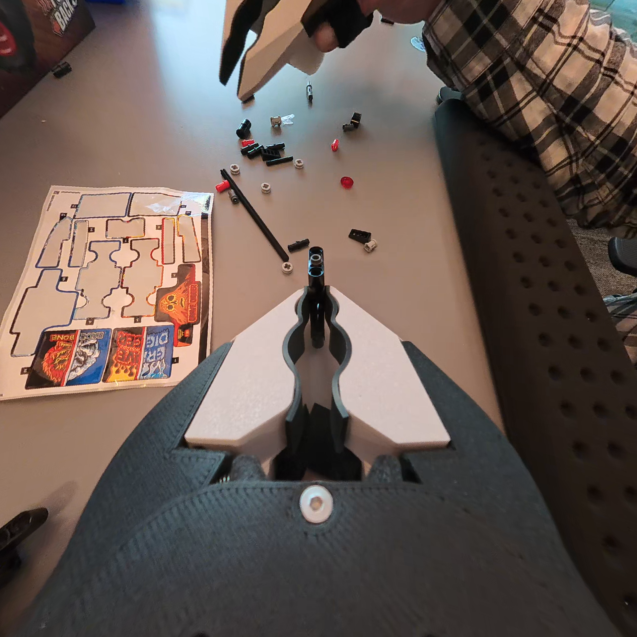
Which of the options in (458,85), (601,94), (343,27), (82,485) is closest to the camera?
(82,485)

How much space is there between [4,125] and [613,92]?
46.4 cm

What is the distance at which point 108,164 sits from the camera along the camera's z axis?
19.9 centimetres

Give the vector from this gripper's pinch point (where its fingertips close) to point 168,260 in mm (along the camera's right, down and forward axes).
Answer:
(-99, -23, 25)

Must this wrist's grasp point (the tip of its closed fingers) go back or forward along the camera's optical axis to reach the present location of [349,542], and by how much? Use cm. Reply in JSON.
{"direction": "back", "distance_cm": 10.7}

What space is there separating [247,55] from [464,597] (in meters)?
0.281

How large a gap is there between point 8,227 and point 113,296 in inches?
3.29

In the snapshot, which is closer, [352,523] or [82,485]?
[352,523]

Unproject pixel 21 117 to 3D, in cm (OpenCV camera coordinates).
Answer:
(-22.5, -15.2, 20.3)

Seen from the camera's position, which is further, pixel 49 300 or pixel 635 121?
pixel 635 121

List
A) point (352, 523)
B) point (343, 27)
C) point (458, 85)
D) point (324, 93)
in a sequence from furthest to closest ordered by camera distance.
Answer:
1. point (324, 93)
2. point (458, 85)
3. point (343, 27)
4. point (352, 523)

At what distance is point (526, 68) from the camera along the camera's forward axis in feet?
0.708

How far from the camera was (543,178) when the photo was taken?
0.804 ft

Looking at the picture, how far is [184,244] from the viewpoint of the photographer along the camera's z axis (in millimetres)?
181

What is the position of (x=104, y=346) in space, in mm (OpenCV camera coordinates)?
(-120, 16, 150)

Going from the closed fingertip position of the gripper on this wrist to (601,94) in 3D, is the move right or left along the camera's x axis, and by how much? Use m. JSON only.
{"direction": "right", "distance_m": 0.222}

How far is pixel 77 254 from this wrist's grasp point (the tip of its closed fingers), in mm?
155

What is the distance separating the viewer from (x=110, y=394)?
0.466 feet

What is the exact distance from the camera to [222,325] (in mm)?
166

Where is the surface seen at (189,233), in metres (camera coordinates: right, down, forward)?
(-0.088, -0.058, 0.183)

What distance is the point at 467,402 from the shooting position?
0.073 metres

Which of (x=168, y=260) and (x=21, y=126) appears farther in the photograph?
(x=21, y=126)

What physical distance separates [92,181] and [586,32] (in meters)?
0.383

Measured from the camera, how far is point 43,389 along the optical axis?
0.446 feet

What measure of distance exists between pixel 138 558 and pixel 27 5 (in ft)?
1.206

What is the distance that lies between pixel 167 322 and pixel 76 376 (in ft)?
0.165

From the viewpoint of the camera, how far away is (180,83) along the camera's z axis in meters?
0.247
